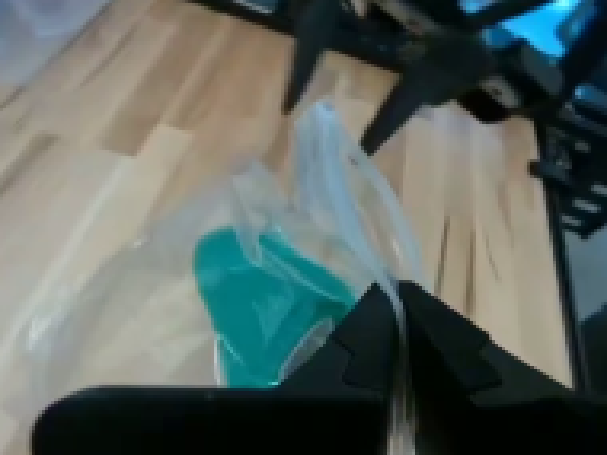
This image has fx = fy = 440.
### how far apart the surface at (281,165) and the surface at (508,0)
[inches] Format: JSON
{"value_in": 13.9}

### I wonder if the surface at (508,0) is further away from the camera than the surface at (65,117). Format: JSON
{"value": true}

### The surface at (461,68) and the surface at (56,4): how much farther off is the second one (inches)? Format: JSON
{"value_in": 11.2}

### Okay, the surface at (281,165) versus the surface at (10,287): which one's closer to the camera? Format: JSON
{"value": "surface at (10,287)"}

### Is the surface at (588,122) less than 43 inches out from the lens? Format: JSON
{"value": true}

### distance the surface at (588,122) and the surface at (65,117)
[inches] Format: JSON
{"value_in": 26.7}

